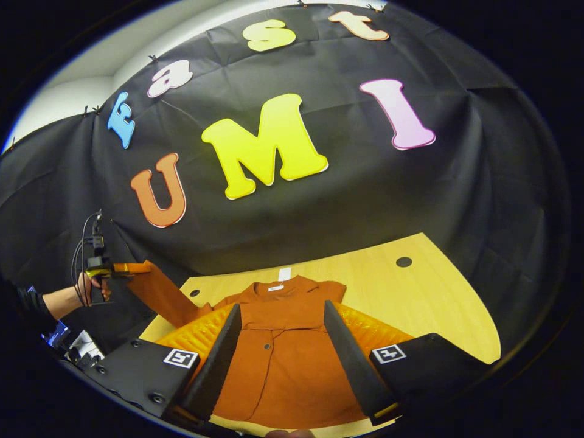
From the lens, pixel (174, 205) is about 68.7cm away.
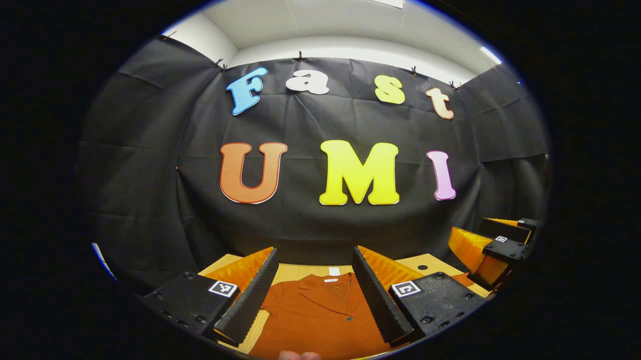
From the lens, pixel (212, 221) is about 63.8cm away.
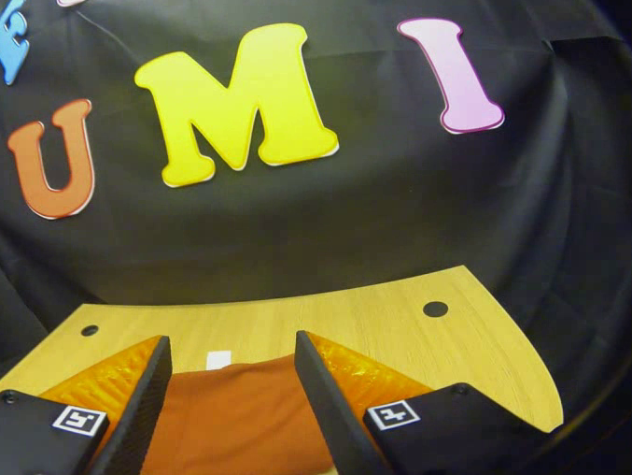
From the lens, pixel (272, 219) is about 56.2cm away.
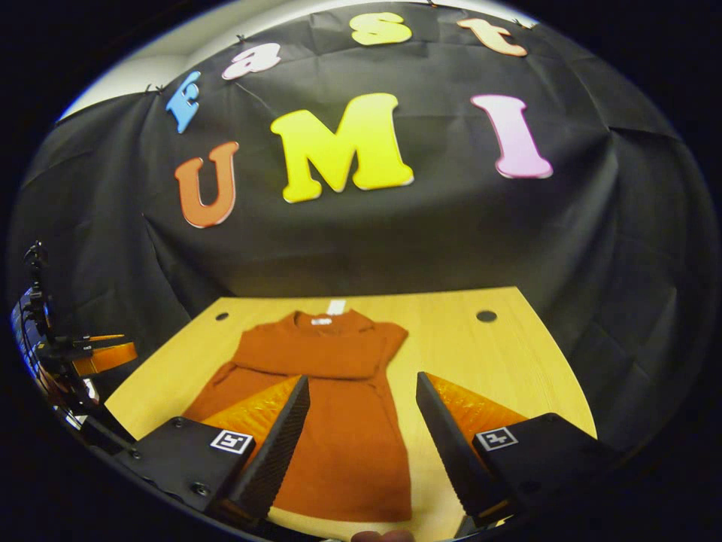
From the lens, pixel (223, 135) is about 59.5cm away.
